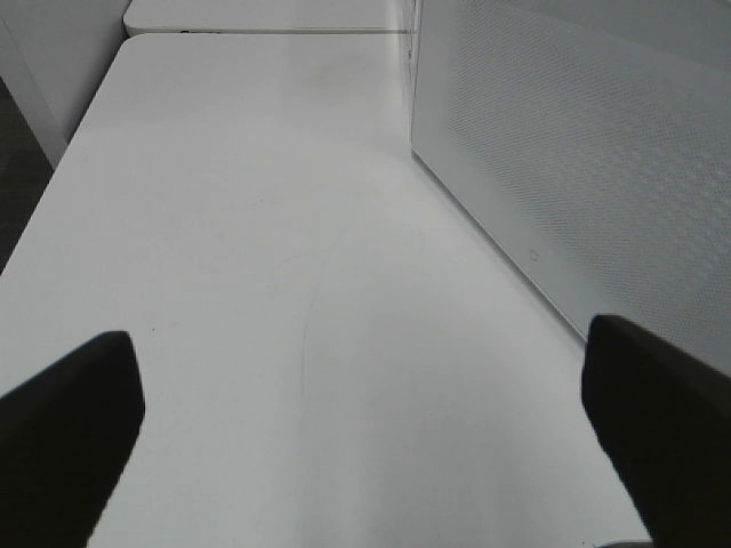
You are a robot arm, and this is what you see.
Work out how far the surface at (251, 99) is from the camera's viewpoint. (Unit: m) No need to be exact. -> 0.62 m
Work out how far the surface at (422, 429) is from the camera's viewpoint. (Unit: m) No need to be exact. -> 0.37 m
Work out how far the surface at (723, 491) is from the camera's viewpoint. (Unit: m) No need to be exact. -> 0.08 m
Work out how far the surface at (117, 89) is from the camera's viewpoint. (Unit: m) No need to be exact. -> 0.64 m
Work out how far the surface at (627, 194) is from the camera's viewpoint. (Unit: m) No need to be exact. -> 0.32 m
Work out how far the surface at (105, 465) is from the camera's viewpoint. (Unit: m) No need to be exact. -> 0.11 m
